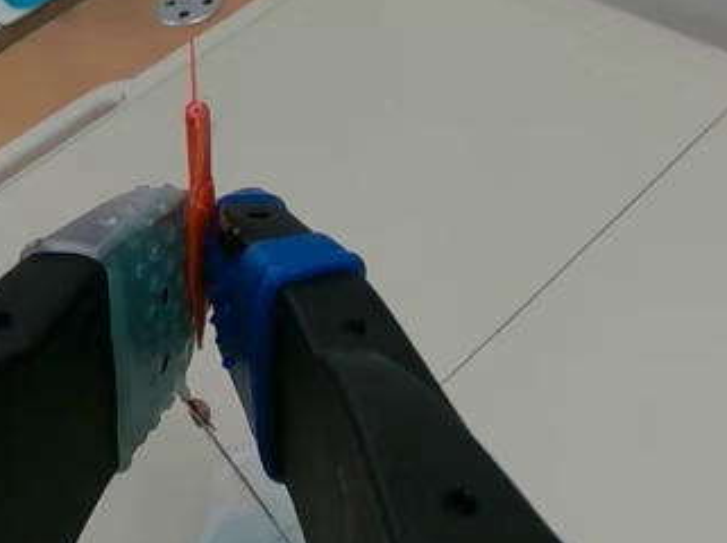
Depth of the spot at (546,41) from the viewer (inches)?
Approximately 18.8 inches
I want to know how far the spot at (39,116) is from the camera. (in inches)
Approximately 33.2 inches
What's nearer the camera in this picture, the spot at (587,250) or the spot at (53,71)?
The spot at (587,250)
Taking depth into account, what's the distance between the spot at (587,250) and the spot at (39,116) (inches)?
Approximately 24.8 inches
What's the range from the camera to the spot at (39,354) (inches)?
Approximately 3.4 inches
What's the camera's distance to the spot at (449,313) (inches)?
Approximately 14.9 inches
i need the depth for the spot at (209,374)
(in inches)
Approximately 14.7 inches
